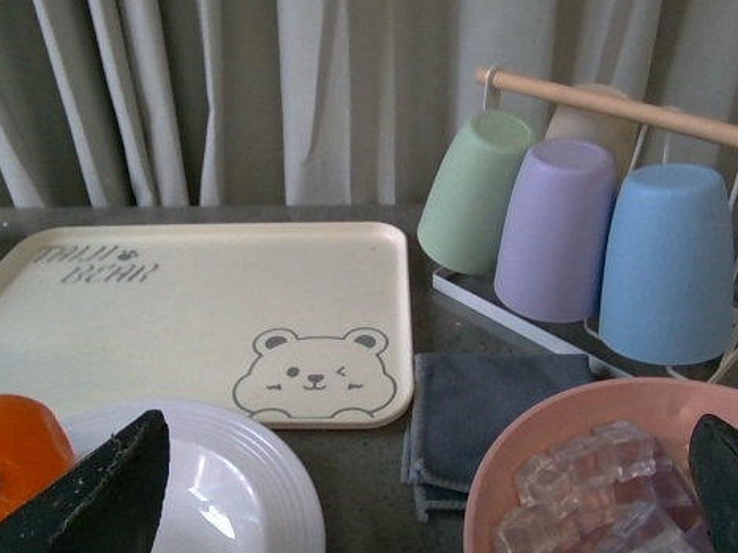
Input: Check the distance from my fingertips to the orange. Give it in millimeters. Use a full sentence.
Output: The orange is located 203 millimetres from the end effector's fingertips.
